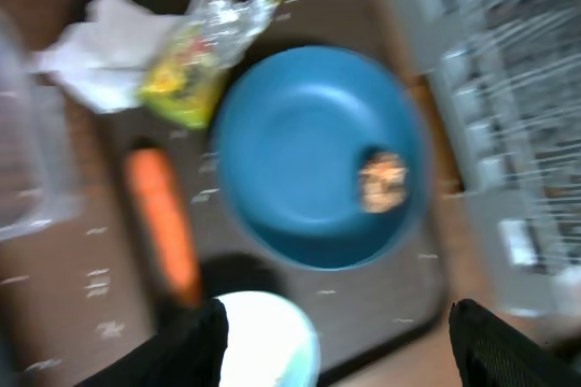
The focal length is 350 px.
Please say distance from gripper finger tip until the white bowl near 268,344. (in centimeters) 25.3
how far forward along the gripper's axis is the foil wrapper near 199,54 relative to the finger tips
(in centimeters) 25.6
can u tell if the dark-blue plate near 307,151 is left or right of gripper left
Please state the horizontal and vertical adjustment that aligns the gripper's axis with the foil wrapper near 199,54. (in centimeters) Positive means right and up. (-12.4, 4.8)
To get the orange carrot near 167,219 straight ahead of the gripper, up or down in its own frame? down
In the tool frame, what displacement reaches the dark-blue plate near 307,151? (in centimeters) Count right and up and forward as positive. (-3.4, -4.3, 26.3)
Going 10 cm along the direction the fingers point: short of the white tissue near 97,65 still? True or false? True.
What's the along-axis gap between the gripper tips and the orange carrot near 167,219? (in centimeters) 17.1
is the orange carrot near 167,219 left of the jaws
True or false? True.
